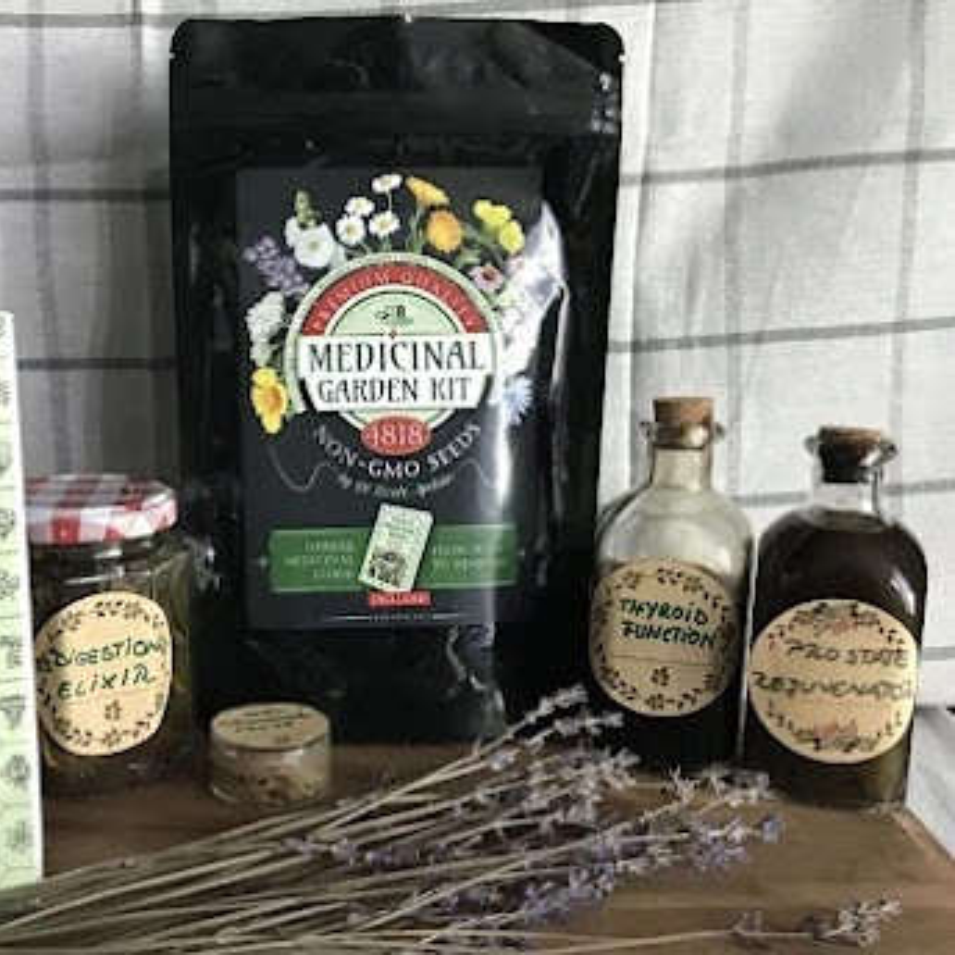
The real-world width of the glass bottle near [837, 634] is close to 64 mm.
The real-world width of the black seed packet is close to 175 mm.
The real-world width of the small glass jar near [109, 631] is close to 59 mm.
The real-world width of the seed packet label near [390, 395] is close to 119 mm.
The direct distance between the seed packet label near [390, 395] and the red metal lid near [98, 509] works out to 136 mm.
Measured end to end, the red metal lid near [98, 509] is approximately 58 mm.
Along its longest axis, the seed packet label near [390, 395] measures 186 mm.
